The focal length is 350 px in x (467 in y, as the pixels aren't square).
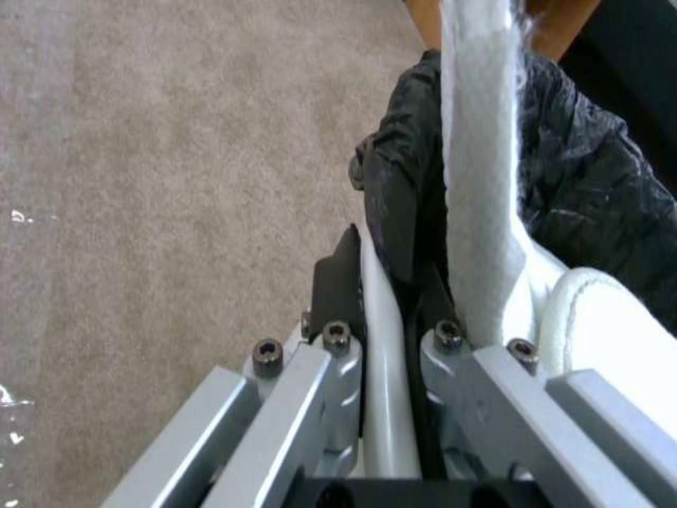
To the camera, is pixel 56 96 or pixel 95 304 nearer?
pixel 95 304

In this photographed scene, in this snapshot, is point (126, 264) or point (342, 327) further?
point (126, 264)

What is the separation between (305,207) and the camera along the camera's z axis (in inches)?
23.27

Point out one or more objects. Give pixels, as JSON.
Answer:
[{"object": "slipper", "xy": [477, 176]}]

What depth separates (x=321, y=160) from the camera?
2.151 ft

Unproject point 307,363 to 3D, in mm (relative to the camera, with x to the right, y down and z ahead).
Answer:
(-7, 20, 82)

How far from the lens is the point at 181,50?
0.651 m

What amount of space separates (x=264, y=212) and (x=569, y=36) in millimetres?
1037

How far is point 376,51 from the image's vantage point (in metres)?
0.907

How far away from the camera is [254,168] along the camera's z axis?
589mm

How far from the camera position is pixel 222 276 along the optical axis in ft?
1.588

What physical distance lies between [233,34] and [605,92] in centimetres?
105.8

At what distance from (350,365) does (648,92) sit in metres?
1.183

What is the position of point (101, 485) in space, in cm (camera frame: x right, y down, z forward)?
(-23.7, 17.5, 34.1)

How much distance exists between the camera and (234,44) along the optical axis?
71.4 cm

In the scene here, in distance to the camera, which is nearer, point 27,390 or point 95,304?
point 27,390

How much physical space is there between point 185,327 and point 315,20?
685 millimetres

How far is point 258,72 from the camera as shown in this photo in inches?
27.62
